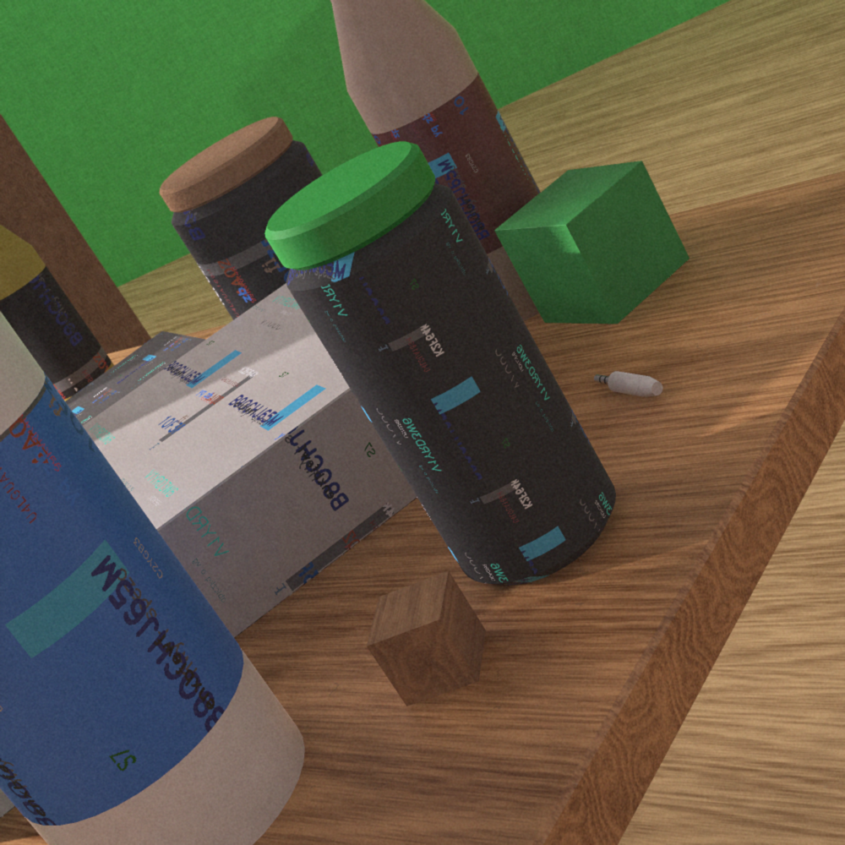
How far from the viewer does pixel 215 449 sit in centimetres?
60.5

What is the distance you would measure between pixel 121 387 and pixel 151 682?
0.431 m

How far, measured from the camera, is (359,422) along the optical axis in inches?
23.24

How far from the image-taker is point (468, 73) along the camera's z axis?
68.0 centimetres

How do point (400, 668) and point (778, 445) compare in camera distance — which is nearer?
point (400, 668)

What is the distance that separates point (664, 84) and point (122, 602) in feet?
10.861

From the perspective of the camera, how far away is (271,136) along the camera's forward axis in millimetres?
783

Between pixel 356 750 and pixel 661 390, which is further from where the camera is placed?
pixel 661 390

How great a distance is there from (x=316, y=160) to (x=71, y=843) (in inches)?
160.24

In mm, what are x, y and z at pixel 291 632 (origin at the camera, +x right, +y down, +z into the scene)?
(-52, 83, 564)

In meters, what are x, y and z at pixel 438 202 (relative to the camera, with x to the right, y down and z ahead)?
(0.005, -0.071, 0.461)

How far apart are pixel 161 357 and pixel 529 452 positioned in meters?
0.423

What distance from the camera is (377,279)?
45.0 centimetres

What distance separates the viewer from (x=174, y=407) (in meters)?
0.684

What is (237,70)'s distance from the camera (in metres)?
4.303

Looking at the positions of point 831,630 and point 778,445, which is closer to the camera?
point 778,445

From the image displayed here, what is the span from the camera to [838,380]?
54.5 centimetres

